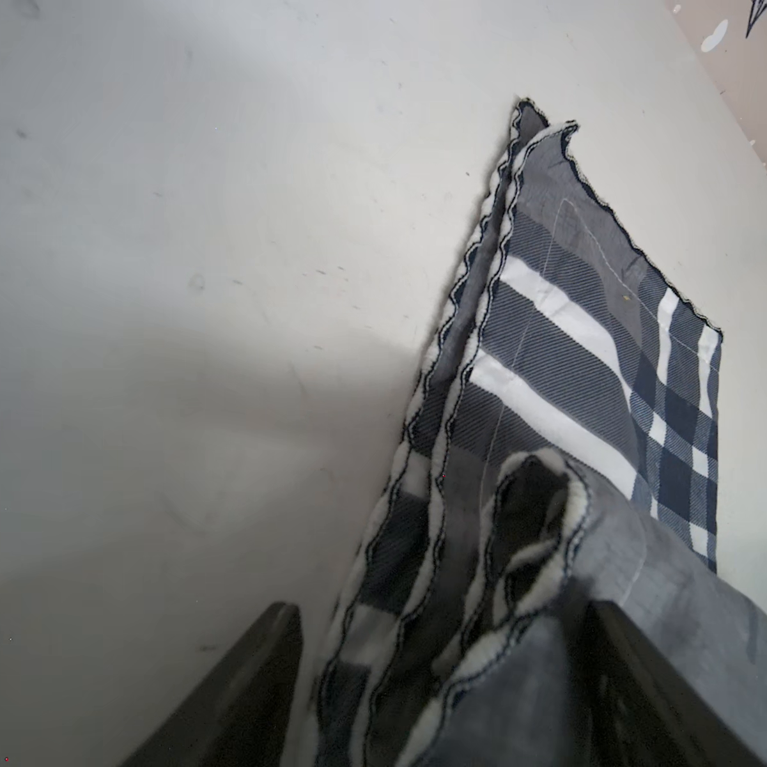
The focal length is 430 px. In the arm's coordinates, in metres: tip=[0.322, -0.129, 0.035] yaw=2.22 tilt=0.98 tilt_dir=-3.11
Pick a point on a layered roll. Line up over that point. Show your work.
Layered roll: at (434, 532)
Spot straight below the gripper: (445, 618)
Offset right in the picture: about 0.013 m, after correcting for the viewing angle (in raw pixels, the point is left of the landing spot)
Offset up in the picture: about 0.015 m
Picture right, in the arm's axes = (cos(yaw), sin(yaw)) = (cos(2.22), sin(2.22)) = (-0.605, 0.797)
Picture up, in the arm's axes = (-sin(yaw), cos(yaw)) = (-0.797, -0.605)
Move = offset right * picture right + offset up * picture up = 0.013 * (-0.605, 0.797) + 0.015 * (-0.797, -0.605) = (-0.020, 0.001) m
Goal = tip + move = (0.322, -0.129) + (-0.020, 0.001) = (0.302, -0.128) m
Distance to move = sqrt((-0.020)^2 + 0.001^2) = 0.02002 m
Lined up already (within 0.02 m)? 0.02002 >= 0.02, so no
